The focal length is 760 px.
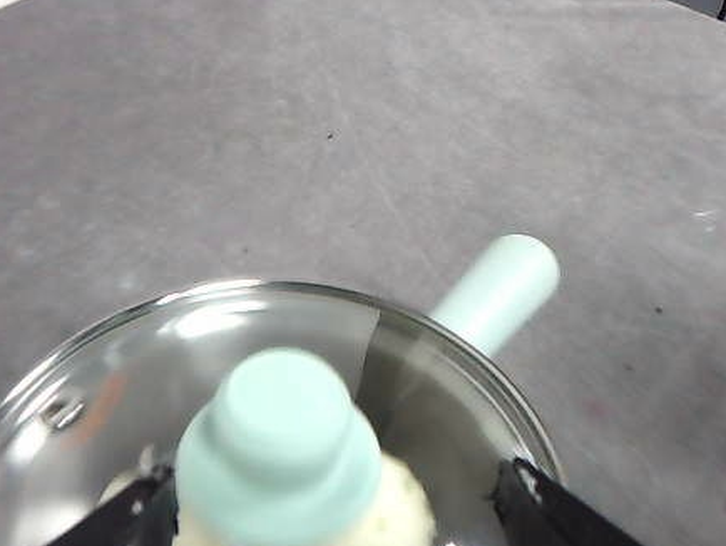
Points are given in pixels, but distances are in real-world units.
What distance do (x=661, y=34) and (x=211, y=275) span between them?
1.499 ft

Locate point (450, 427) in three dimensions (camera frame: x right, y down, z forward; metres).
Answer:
(0.027, 0.048, 0.235)

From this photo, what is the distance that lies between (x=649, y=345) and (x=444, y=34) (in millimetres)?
320

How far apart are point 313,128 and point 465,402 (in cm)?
33.4

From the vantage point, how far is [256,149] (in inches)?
20.14

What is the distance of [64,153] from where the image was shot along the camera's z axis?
488mm

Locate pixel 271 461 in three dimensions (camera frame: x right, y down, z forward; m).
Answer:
(-0.020, 0.042, 0.168)

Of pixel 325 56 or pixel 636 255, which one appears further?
pixel 325 56

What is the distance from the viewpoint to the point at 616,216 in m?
0.504

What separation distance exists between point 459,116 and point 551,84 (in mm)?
90

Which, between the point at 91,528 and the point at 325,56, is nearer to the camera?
the point at 91,528

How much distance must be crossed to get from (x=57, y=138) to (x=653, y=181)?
1.314 feet

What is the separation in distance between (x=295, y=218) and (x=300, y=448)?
1.024 feet

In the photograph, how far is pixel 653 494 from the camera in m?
0.371

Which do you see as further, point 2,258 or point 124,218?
point 124,218

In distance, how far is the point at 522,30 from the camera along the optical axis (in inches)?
25.40

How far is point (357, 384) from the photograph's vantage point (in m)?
0.245

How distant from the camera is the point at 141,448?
0.705 feet

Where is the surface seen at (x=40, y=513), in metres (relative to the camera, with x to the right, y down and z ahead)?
(-0.084, 0.062, 0.193)

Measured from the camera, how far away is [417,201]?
0.493 metres

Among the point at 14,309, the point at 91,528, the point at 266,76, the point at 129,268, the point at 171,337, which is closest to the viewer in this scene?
the point at 91,528

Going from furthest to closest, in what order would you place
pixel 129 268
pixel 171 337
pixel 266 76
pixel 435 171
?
pixel 266 76 → pixel 435 171 → pixel 129 268 → pixel 171 337

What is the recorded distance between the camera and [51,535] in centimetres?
19.2
